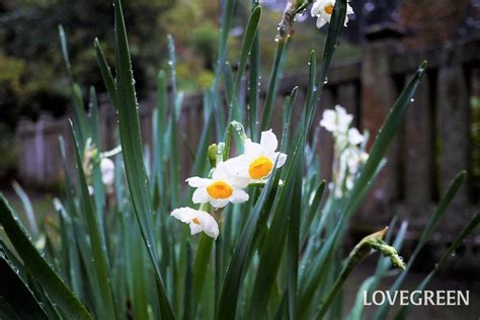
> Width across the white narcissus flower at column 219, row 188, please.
34 millimeters
